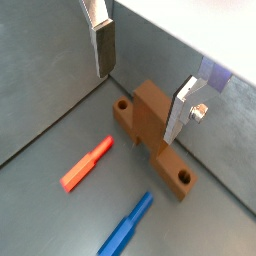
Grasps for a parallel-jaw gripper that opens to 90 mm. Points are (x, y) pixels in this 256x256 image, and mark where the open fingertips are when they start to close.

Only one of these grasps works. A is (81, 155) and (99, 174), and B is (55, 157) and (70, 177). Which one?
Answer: A

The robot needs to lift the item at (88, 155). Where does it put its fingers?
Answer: [[83, 154], [97, 174]]

